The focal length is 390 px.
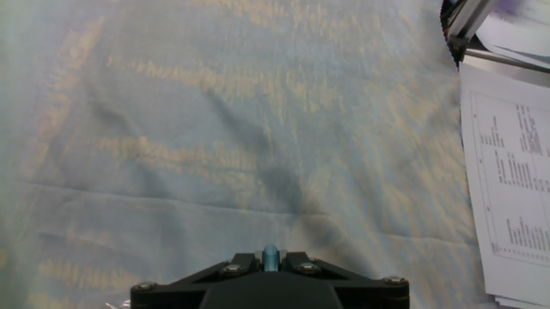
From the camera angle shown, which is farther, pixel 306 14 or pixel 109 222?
pixel 306 14

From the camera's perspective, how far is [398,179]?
425mm

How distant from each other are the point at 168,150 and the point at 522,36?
547mm

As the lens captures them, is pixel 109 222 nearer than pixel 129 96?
Yes

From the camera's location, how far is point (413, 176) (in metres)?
0.431

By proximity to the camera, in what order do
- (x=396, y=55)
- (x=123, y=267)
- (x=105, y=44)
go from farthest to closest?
(x=396, y=55) > (x=105, y=44) > (x=123, y=267)

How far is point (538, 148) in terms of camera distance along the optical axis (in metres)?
0.476

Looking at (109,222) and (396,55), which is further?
(396,55)

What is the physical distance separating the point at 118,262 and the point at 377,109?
32.9cm

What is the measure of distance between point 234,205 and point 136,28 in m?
0.266

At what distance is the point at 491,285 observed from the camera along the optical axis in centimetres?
37.8

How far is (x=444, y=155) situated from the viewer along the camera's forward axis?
451mm

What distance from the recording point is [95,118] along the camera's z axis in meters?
0.413

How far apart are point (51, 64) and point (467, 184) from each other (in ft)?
1.592

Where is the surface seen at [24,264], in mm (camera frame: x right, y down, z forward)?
(-215, 97, 331)

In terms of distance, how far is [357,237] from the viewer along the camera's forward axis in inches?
15.13

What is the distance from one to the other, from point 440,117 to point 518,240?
0.162m

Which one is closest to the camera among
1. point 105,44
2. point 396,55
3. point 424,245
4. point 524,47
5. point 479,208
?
point 424,245

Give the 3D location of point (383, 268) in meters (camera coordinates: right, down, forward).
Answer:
(0.101, 0.112, 0.372)

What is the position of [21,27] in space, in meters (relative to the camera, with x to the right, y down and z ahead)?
(-0.304, -0.147, 0.461)

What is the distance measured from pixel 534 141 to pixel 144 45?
19.41 inches

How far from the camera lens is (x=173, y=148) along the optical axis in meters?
0.407

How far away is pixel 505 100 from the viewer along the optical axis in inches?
20.04
